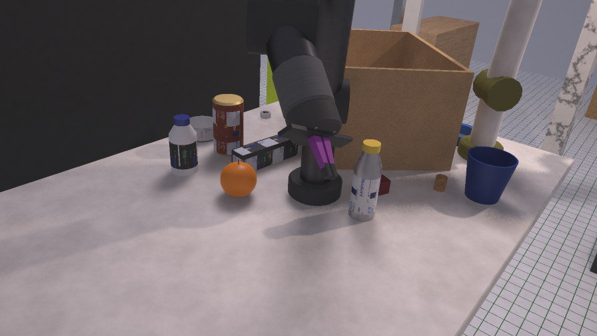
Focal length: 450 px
### How much farther into the scene does the cup near <487, 177> lie than the surface at <249, 293>? Answer in a sentence.
From the viewpoint, the cup near <487, 177> is farther than the surface at <249, 293> by approximately 216 mm.

### The box near <266, 152> is how far from the camera? Answer in a sentence.
Seen from the camera, the box near <266, 152> lies at a depth of 937 mm.

### Calculate the distance from the cup near <487, 177> to the box near <266, 152>. Answer in a sentence.
Going straight from the cup near <487, 177> to the box near <266, 152> covers 432 mm.

### How far from the bottle near <183, 147> is the can near <228, 123>? Answer in a sentence.
The 3D distance between the can near <228, 123> and the bottle near <183, 147> comes to 122 mm.

### Which of the surface at <198, 101> and the can near <228, 123> is the camera farther from? Answer in a sentence.
Ranking the surface at <198, 101> and the can near <228, 123> by depth, the farther comes out as the surface at <198, 101>.

### Farther one, the surface at <470, 167> or the surface at <561, 99>? Answer in a sentence.
Looking at the surface at <470, 167> and the surface at <561, 99>, the one further back is the surface at <561, 99>.

### Guess how far the surface at <347, 203> is from the lens. Answer in a sentence.
The estimated depth of the surface at <347, 203> from the camera is 846 mm.

